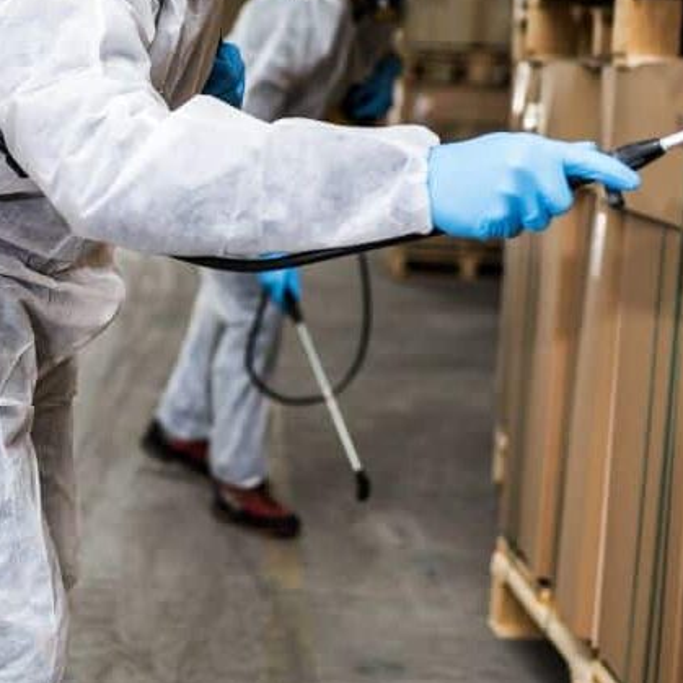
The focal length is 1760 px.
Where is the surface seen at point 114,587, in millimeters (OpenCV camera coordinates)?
(-597, 648, 4610)

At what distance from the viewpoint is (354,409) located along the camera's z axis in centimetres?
700

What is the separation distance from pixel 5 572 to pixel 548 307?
6.35 ft

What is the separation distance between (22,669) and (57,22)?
891mm

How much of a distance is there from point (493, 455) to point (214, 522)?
143 cm

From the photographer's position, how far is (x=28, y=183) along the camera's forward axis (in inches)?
89.6

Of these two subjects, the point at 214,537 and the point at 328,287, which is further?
the point at 328,287

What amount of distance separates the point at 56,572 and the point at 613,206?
58.5 inches

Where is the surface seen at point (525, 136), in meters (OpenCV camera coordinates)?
(0.20, -0.23, 1.96)

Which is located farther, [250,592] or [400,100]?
[400,100]

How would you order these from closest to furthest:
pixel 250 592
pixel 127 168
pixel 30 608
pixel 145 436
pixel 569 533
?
pixel 127 168, pixel 30 608, pixel 569 533, pixel 250 592, pixel 145 436

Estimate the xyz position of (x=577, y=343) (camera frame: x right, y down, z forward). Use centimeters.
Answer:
(51, 0, 383)

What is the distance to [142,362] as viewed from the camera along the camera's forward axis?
7692mm

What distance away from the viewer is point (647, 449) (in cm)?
324

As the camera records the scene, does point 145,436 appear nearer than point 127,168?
No

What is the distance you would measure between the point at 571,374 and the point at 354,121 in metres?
2.23

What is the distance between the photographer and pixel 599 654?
3.56m

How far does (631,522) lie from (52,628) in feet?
4.46

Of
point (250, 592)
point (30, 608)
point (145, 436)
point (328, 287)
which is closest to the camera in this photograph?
point (30, 608)

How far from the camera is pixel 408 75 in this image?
35.9 feet

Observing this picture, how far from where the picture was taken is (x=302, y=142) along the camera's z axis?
1.95 meters

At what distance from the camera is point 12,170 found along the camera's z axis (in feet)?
7.37

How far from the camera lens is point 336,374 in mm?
7767
